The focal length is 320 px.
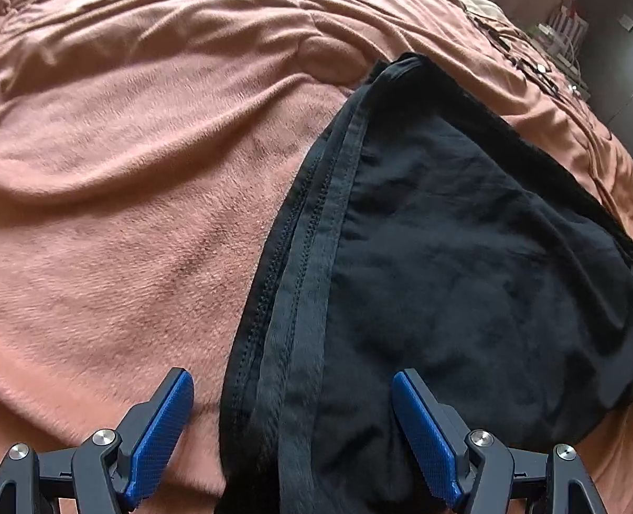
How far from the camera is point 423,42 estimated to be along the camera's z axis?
0.242 metres

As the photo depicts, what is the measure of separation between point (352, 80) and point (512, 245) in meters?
0.157

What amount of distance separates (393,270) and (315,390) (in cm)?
6.3

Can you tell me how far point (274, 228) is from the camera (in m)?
0.139

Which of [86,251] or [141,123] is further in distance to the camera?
[141,123]

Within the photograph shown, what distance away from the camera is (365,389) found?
111 mm

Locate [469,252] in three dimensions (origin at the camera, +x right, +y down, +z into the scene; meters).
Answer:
(0.079, -0.004, 0.153)

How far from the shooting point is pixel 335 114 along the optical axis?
0.633 feet

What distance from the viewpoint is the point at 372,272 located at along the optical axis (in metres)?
0.136

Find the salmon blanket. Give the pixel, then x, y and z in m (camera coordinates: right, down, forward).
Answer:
[87,215], at (-0.105, -0.022, 0.123)

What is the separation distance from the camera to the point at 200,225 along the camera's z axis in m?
0.135

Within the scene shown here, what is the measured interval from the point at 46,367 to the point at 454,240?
19.2 cm

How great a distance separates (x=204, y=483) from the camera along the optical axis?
3.42 inches

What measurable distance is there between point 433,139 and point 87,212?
0.198 meters

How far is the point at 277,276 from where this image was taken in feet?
0.418

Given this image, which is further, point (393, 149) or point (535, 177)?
point (535, 177)

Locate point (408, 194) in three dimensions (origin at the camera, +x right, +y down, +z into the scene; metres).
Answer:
(0.049, -0.033, 0.164)
